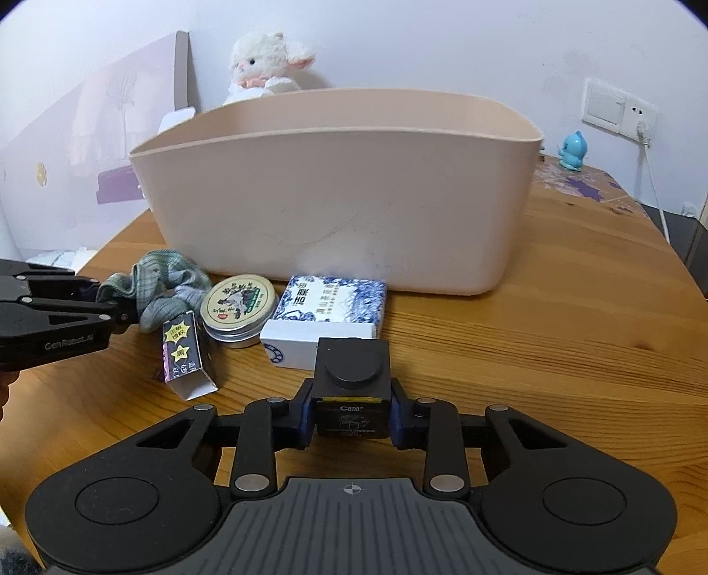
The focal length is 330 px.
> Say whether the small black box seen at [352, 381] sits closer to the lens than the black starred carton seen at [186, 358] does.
yes
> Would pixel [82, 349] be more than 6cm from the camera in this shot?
yes
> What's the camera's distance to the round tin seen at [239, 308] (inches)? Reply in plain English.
The camera sees the round tin seen at [239, 308] at a depth of 8in.
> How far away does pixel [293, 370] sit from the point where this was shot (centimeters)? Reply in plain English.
The distance from the camera to pixel [293, 370] is 19cm.
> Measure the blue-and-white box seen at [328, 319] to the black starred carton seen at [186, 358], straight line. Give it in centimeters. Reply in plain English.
The 3D distance between the blue-and-white box seen at [328, 319] and the black starred carton seen at [186, 358] comes to 8cm.
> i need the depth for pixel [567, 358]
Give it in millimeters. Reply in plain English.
The depth of pixel [567, 358] is 179mm.
